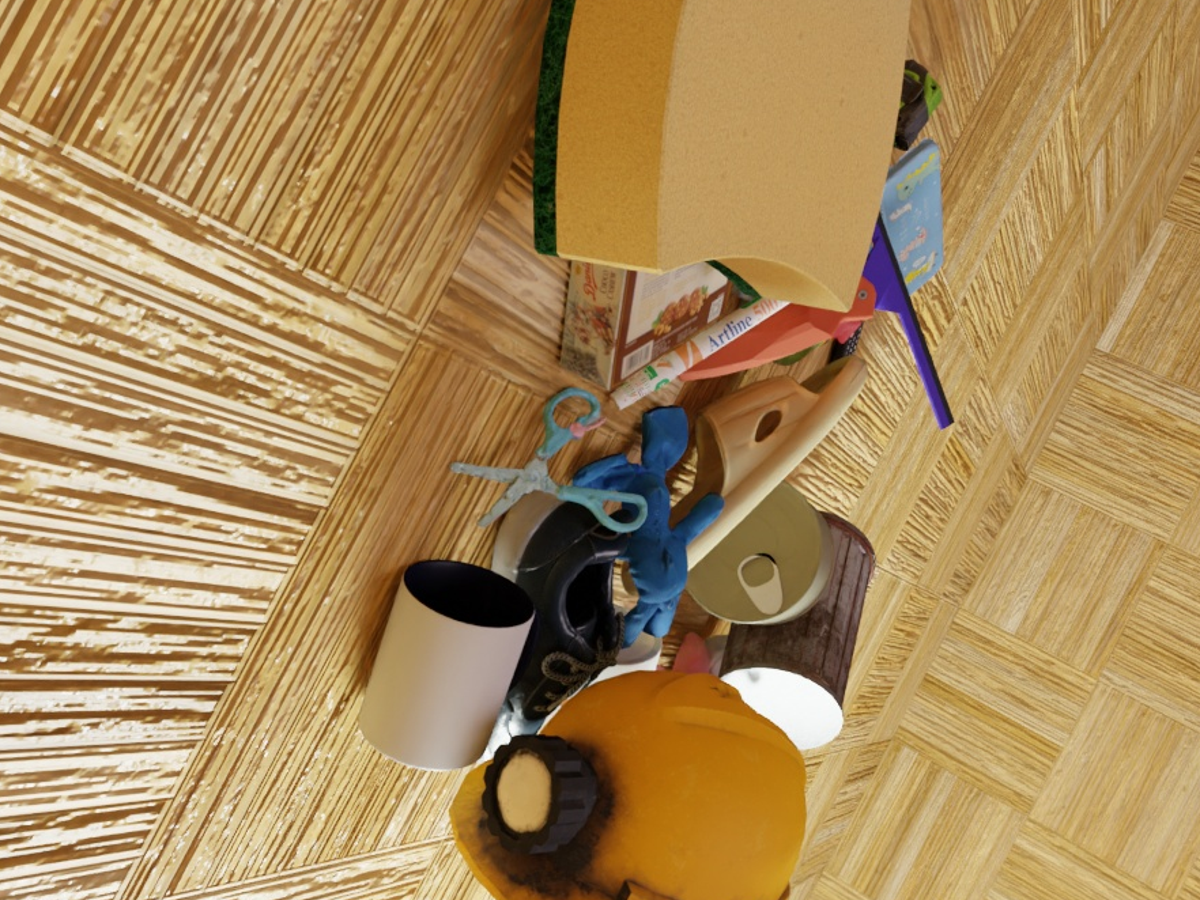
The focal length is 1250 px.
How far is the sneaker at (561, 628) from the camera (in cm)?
84.4
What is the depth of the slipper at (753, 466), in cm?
98.7
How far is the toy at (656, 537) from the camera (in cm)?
89.4
